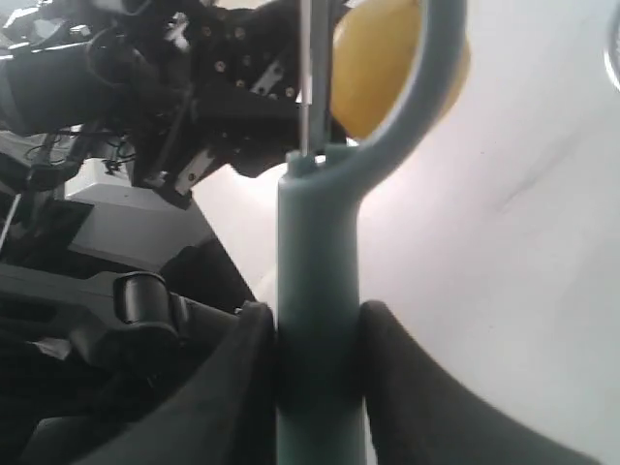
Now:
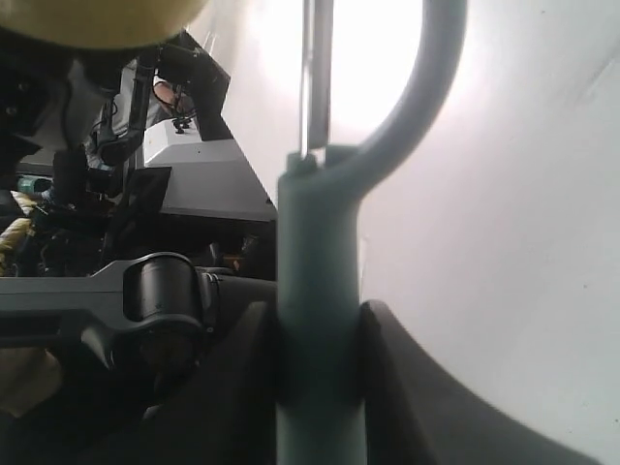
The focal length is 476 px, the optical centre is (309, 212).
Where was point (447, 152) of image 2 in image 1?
[401, 232]
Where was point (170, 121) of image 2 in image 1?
[100, 161]
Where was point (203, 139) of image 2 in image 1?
[133, 185]
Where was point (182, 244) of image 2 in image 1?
hidden
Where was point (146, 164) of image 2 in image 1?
[68, 197]
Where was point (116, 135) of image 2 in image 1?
[51, 162]
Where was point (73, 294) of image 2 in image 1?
[70, 290]
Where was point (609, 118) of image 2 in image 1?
[515, 227]
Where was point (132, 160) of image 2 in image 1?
[54, 190]
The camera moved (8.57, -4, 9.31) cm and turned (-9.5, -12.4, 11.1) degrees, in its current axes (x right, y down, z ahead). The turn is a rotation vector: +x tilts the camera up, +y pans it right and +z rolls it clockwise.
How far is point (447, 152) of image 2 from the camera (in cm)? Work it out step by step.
In image 1: (401, 232)
Lens distortion: small
With the camera's turn undone = (401, 232) rotated by (9.5, 12.4, -11.1) degrees = (510, 121)
Shift in x = 510 − 447 = 63 px
Pixels from centre = 510 − 309 = 201 px
Depth = (focal length × move right − pixels from centre × move ahead) ÷ shift = (476 × 8.57 − 201 × 9.31) ÷ 63 = (4079.32 − 1871.31) ÷ 63 = 2208.01 ÷ 63 = 35.0 cm
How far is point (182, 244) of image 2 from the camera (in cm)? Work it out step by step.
In image 1: hidden, so can't triangulate
Depth ≈ 176.2 cm
